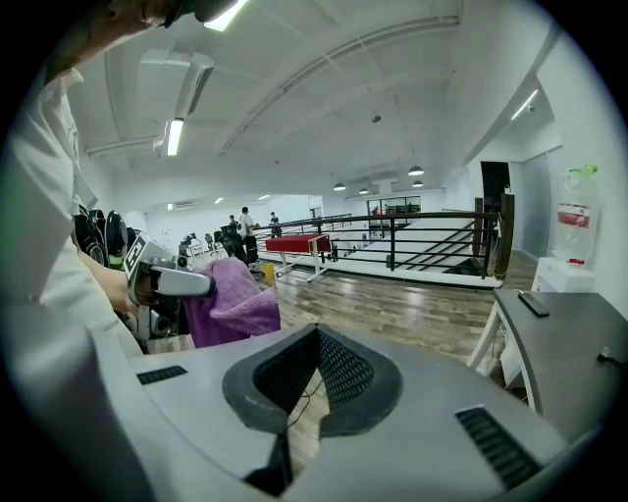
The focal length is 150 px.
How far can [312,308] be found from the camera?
70.36 inches

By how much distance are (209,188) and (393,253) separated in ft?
16.30

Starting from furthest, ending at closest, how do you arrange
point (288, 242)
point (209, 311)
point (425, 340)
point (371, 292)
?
point (288, 242) → point (371, 292) → point (425, 340) → point (209, 311)

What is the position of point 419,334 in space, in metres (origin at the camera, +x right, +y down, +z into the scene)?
(0.916, 0.726, 1.072)

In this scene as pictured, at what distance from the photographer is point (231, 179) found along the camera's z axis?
3819 millimetres

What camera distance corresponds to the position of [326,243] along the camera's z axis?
268.6 centimetres

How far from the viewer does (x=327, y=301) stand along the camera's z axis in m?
1.88

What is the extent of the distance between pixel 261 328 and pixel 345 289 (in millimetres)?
2072

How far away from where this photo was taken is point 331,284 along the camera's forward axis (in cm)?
231.9

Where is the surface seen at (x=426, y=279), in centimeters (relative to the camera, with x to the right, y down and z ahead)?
(156.6, 37.6, 182.7)

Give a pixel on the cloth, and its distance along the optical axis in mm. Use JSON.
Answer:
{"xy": [233, 299], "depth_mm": 155}

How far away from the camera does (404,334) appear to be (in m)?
1.13

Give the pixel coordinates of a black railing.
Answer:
[432, 246]

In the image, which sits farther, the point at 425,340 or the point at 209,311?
the point at 425,340

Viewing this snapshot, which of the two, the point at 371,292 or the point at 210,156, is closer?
the point at 371,292

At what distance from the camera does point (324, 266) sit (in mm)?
2947

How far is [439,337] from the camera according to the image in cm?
96.9

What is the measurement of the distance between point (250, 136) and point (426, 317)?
480.7cm

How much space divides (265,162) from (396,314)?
4.98 meters
